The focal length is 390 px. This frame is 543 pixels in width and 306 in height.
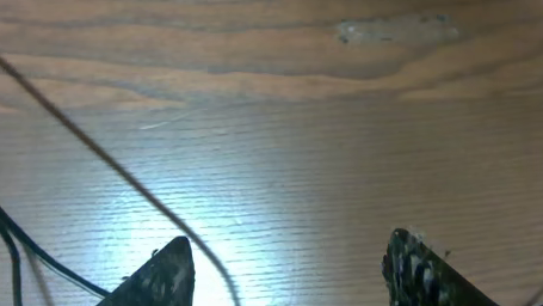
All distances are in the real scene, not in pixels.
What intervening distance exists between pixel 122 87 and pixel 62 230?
0.104 meters

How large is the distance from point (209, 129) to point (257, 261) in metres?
0.099

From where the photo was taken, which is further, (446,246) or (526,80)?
(446,246)

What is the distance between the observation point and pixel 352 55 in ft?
0.817

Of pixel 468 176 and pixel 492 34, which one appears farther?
pixel 468 176

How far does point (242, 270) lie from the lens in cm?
27.8

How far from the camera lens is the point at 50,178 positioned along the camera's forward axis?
255mm

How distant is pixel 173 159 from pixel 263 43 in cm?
9.5

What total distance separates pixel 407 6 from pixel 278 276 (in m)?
0.204

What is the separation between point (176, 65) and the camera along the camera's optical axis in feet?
0.801

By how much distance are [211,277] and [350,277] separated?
0.325 ft

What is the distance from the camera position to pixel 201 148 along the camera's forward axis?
25.7 centimetres

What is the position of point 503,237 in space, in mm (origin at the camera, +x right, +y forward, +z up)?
(171, 284, -62)

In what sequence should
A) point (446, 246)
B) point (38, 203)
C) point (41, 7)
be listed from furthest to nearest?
point (446, 246), point (38, 203), point (41, 7)

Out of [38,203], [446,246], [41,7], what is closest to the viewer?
[41,7]

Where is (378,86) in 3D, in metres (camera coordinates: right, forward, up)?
(0.072, 0.255, 0.044)

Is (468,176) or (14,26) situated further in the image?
(468,176)

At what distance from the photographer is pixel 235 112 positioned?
0.830 feet

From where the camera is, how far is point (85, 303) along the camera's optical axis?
0.905 feet

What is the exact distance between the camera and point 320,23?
0.243 m

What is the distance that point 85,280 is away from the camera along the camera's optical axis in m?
0.272

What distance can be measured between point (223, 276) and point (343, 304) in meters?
0.090

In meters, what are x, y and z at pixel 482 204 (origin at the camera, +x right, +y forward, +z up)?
(0.153, 0.277, -0.037)
